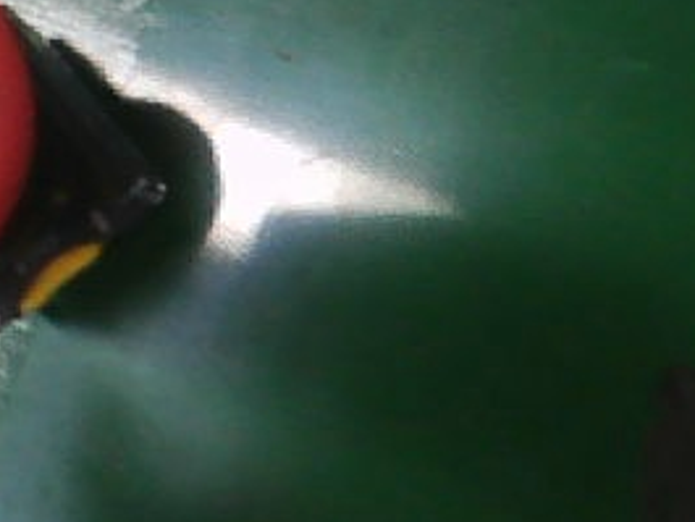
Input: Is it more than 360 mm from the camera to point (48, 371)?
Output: No.
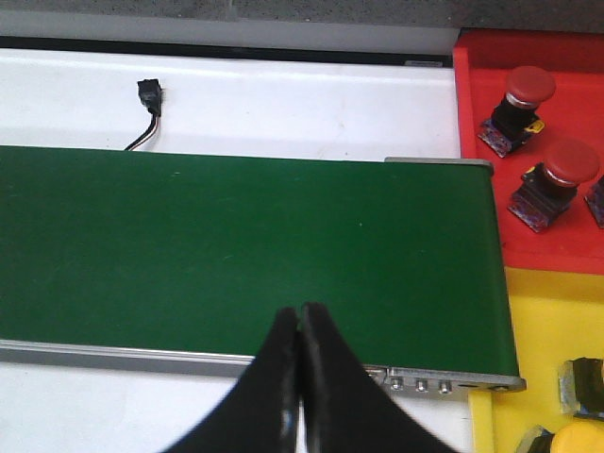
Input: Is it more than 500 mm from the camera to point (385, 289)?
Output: No.
